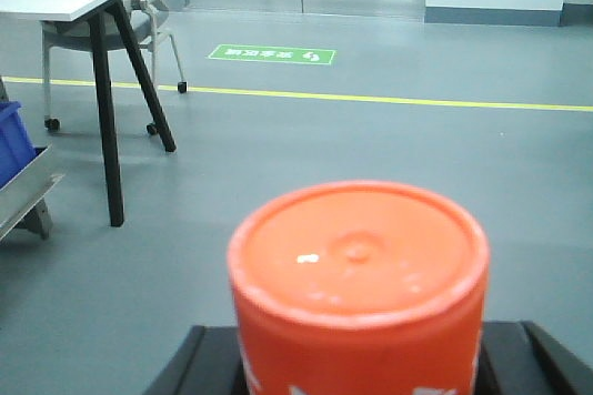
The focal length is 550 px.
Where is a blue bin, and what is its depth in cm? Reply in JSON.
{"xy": [16, 145], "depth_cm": 151.1}
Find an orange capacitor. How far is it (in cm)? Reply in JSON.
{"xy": [359, 277], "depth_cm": 8.1}
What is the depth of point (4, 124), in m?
1.47
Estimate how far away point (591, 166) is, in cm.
228.9
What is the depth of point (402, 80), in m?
3.09
